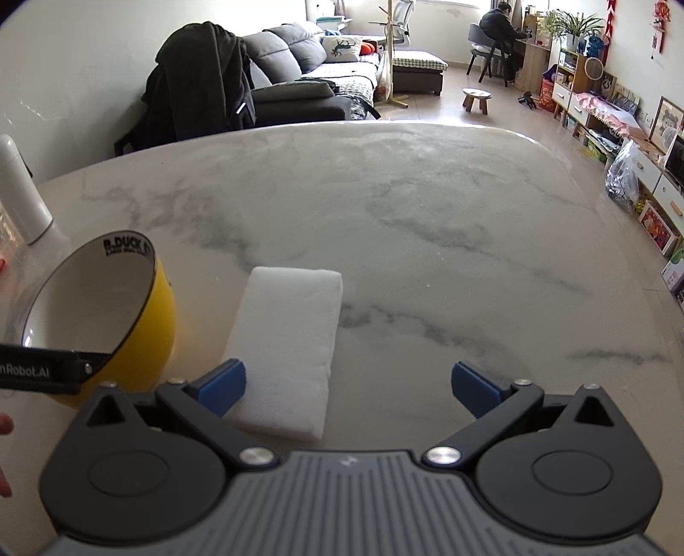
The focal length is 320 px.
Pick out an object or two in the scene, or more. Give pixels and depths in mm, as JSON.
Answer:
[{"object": "white sponge", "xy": [287, 342], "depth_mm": 165}, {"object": "sofa", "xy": [299, 86], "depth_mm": 1016}, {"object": "bowl", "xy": [94, 308], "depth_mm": 166}]

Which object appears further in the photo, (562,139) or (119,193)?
(562,139)

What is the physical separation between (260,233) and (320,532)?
0.805ft

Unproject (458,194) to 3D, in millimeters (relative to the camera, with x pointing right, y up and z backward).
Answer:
(100, 86, -281)

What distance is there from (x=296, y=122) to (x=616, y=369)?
3.712ft

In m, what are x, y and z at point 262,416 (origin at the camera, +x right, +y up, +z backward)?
(-0.043, -0.063, -0.140)

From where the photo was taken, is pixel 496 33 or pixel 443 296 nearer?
pixel 443 296

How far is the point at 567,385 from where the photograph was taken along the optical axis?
0.157 m

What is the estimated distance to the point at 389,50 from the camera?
213.1cm

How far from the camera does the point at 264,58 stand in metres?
1.480

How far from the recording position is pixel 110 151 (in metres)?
0.815

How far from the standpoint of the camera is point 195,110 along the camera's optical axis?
766mm

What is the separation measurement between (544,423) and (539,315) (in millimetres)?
142

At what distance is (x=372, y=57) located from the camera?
2.420 metres

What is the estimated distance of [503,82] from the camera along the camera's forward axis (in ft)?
10.383

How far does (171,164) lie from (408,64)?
109.19 inches

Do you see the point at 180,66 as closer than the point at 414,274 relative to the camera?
No

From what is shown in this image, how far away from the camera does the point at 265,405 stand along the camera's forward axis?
143 millimetres
